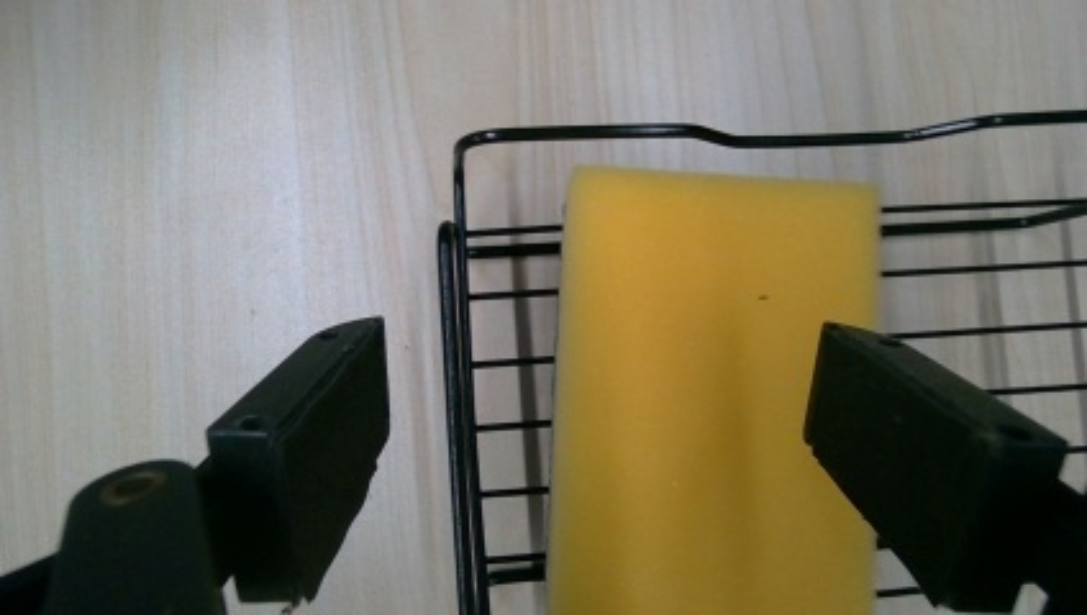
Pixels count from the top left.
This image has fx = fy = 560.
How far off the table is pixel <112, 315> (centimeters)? 0.0 cm.
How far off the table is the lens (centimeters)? 18.8 cm.
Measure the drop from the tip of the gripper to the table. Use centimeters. 7.6 cm.
